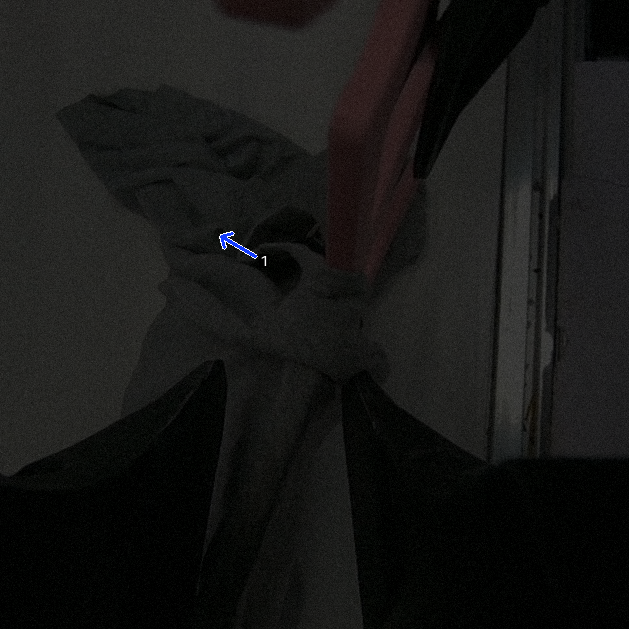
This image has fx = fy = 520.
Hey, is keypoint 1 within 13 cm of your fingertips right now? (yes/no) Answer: no
